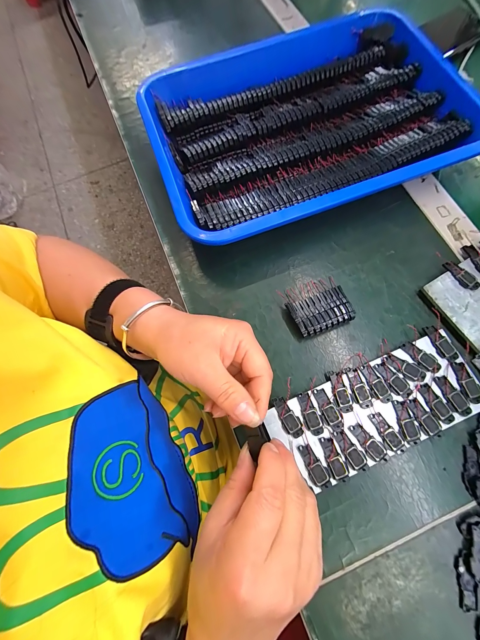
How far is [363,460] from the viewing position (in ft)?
0.68

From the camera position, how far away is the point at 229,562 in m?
0.13

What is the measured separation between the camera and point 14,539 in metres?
0.15

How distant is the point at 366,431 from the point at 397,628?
14.1cm

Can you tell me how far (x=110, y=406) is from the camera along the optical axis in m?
0.20

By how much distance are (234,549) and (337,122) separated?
426mm

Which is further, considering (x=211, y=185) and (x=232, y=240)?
(x=211, y=185)

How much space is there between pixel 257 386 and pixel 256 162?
249mm

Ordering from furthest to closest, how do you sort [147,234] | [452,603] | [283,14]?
[147,234] > [283,14] > [452,603]

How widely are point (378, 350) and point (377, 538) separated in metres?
0.16

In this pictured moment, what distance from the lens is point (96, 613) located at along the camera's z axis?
14.1 cm

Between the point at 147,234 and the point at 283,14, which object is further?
the point at 147,234

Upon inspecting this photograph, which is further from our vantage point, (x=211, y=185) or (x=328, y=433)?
(x=211, y=185)

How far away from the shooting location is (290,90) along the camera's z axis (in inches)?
13.14

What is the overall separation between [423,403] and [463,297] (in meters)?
0.12

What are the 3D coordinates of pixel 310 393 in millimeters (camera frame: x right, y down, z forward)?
(68, 70, 232)

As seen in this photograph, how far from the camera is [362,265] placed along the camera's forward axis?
273 millimetres

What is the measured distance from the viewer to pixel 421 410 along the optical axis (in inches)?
8.44

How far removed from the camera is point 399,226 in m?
0.29

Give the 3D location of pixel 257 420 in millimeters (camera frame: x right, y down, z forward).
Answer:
(13, 70, 172)

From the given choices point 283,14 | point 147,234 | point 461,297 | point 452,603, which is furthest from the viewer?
point 147,234

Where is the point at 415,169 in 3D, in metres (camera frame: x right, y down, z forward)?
(0.182, -0.154, 0.252)

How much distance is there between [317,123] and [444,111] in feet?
0.49
